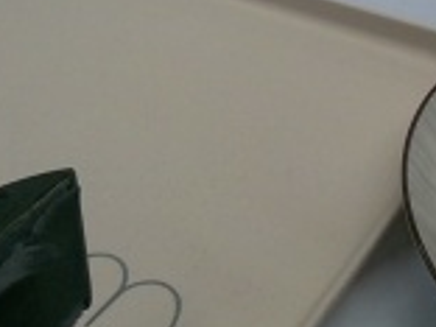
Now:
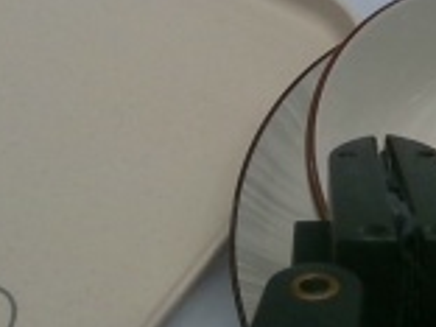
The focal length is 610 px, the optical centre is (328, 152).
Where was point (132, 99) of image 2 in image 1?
[268, 123]
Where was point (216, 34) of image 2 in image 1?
[338, 71]
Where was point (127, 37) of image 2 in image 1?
[255, 77]
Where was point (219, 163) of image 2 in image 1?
[360, 171]
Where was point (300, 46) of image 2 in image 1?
[418, 77]
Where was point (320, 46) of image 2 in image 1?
out of view
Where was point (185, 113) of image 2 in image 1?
[321, 132]
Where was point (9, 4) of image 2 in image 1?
[145, 56]
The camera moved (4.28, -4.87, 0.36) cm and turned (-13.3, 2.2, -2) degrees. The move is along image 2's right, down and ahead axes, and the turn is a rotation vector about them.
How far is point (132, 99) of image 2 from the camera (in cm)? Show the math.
Same point in image 1: (268, 123)
Lens distortion: small
Corrected for the turn = (268, 123) rotated by (13.3, -2.2, 2) degrees = (245, -26)
Disparity in y = -26 - 99 = -125 px
Pixels from centre = -26 - 152 = -178 px
Depth = (focal length × move down - pixels from centre × move ahead) / disparity = (610 × (-4.87) - (-178) × 0.36) / (-125) = (-2970.7 - (-64.08)) / (-125) = -2906.62 / (-125) = 23.3 cm
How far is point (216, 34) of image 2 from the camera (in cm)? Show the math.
Same point in image 1: (338, 71)
Lens distortion: small
Corrected for the turn = (338, 71) rotated by (13.3, -2.2, 2) degrees = (320, -80)
Disparity in y = -80 - 34 = -114 px
Pixels from centre = -80 - 152 = -232 px
Depth = (focal length × move down - pixels from centre × move ahead) / disparity = (610 × (-4.87) - (-232) × 0.36) / (-114) = (-2970.7 - (-83.52)) / (-114) = -2887.18 / (-114) = 25.3 cm
